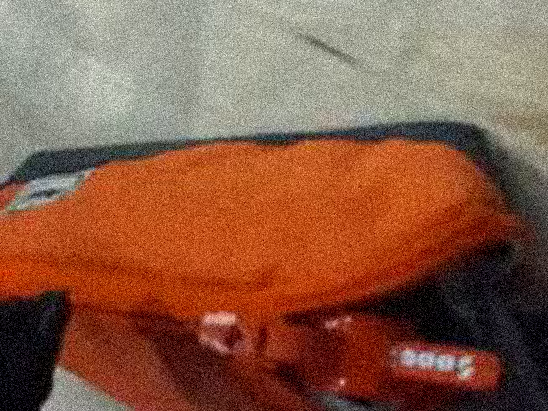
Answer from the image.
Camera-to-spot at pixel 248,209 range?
232 mm.
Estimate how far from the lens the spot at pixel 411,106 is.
284 mm.
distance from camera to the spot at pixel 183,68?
351 mm.
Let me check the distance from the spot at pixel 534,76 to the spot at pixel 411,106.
40 mm.
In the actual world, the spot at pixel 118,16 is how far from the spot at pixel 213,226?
177 mm.
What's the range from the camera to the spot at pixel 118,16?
379 mm.
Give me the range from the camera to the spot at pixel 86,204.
264 mm.
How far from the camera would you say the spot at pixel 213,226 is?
231 mm.
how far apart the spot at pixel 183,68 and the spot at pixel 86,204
104 mm.
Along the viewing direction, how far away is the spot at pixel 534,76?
259 mm.
